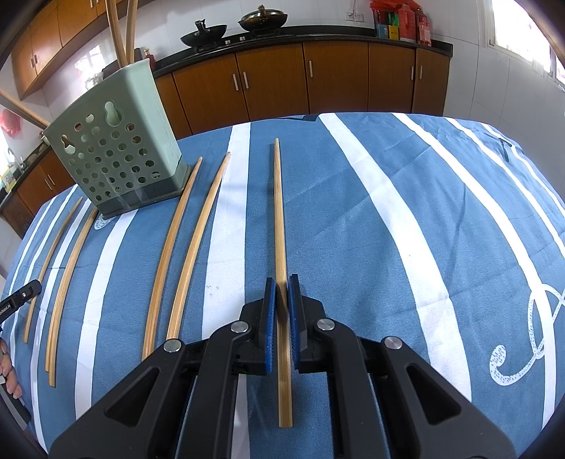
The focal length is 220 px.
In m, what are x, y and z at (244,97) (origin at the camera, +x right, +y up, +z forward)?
(-0.219, 0.769, 1.099)

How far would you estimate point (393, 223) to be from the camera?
148 mm

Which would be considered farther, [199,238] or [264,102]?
[264,102]

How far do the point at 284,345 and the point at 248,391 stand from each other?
0.033 m

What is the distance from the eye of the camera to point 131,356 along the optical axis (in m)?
0.103

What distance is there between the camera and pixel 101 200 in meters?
0.187

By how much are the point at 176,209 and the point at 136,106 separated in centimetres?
10.6

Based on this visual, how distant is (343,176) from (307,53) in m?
1.197

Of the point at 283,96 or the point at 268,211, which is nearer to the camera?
the point at 268,211

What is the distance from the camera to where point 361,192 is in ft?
0.575

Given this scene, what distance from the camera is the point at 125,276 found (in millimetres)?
147

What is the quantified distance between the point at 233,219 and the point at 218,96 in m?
1.219

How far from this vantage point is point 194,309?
0.413ft

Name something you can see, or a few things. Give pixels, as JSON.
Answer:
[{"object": "cloth", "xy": [523, 339]}]

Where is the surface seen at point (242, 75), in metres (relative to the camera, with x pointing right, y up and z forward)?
(-0.222, 0.864, 0.988)

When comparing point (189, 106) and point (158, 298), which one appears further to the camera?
point (189, 106)

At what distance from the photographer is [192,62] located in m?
0.863

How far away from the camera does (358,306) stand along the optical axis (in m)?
0.114
